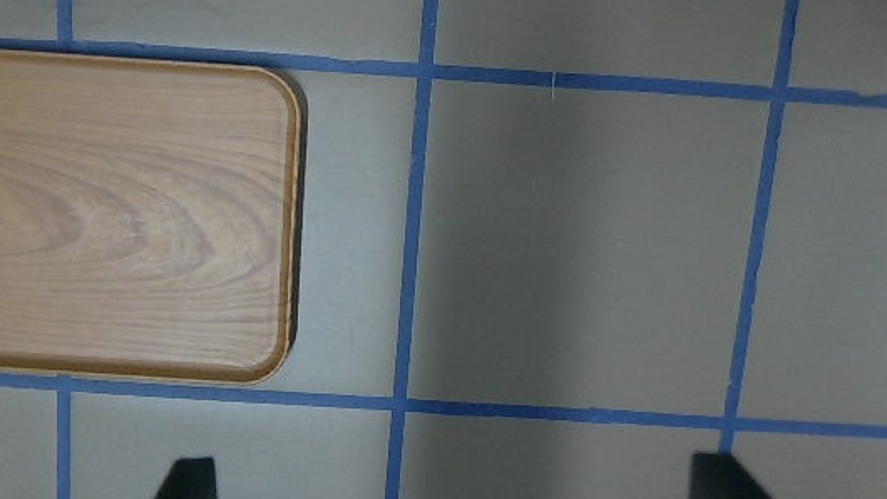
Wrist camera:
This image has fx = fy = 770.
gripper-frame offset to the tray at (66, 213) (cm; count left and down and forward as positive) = [+23.5, -0.5, +37.7]
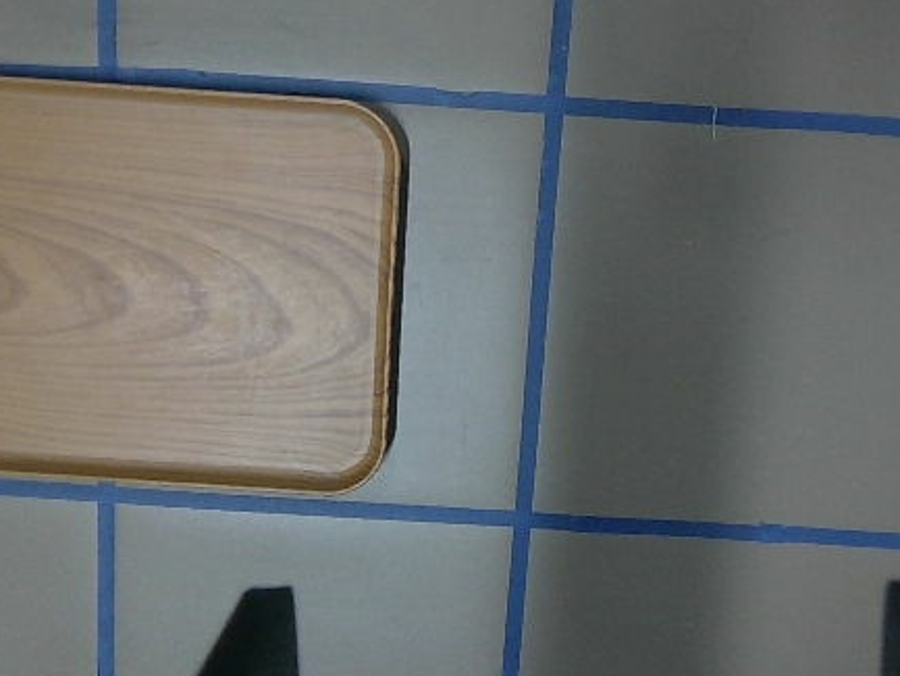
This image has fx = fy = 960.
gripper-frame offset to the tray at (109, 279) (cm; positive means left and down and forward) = [+23.5, -0.7, +37.7]
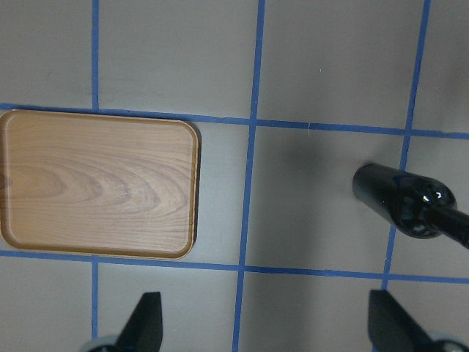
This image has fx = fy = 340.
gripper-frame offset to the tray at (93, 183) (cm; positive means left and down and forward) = [+23.9, -0.7, +37.8]
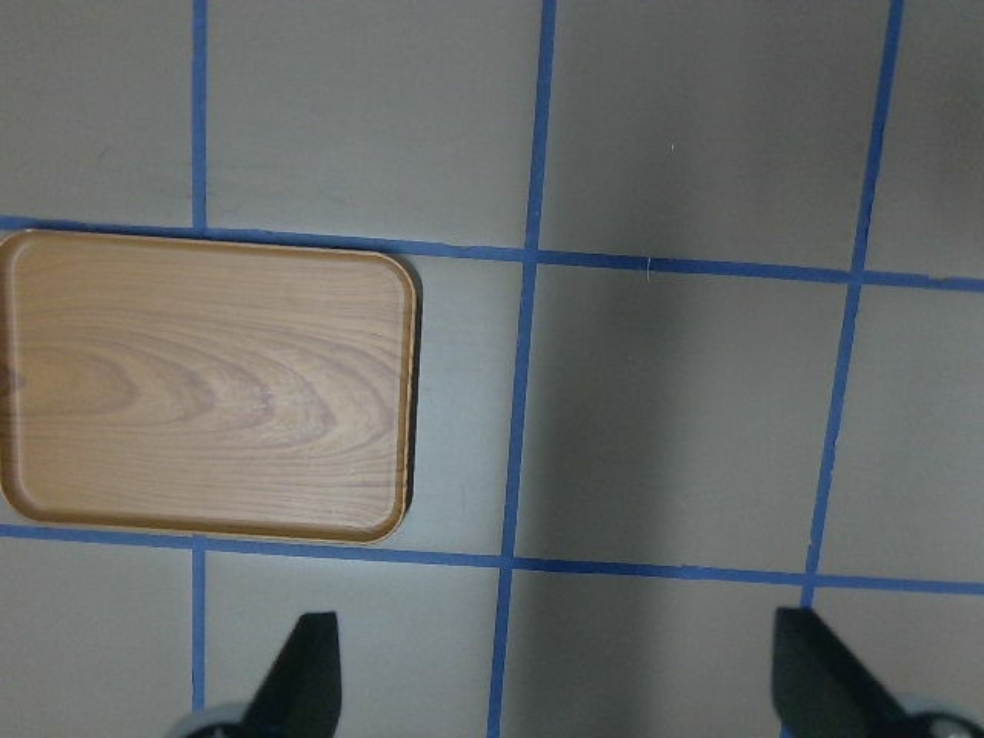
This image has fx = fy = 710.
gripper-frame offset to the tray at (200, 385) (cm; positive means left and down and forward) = [+23.5, -0.7, +37.7]
